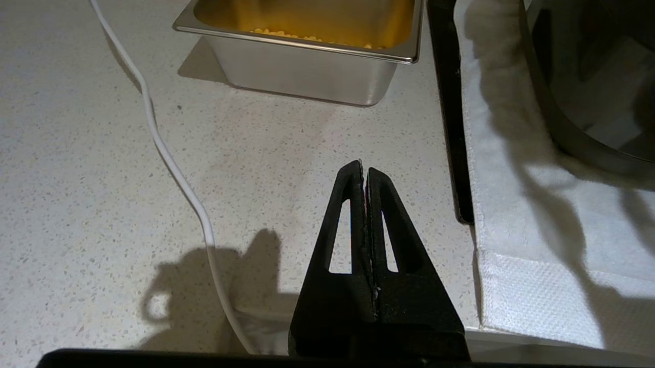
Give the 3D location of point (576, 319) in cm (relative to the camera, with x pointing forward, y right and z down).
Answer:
(28.0, 21.0, 11.1)

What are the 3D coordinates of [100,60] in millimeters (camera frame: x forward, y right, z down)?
(427, -297, -168)

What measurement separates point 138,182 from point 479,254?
340 mm

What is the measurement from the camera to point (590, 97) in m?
0.312

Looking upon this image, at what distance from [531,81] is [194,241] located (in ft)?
1.464

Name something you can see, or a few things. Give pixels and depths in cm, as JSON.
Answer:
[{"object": "steel tray", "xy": [307, 72], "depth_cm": 36.5}]

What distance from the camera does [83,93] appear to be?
0.395m

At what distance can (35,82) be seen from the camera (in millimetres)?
401

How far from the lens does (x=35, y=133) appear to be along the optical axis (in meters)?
0.361

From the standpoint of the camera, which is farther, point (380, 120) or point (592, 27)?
point (380, 120)

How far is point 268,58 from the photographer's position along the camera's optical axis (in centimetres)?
35.4

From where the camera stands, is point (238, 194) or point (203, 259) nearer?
point (203, 259)

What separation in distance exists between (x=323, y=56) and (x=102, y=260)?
0.280m

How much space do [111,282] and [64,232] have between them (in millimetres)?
73

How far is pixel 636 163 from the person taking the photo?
311 mm

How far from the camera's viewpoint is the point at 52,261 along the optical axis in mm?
287

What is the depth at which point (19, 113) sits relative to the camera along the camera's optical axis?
14.73 inches

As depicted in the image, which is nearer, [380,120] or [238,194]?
[238,194]
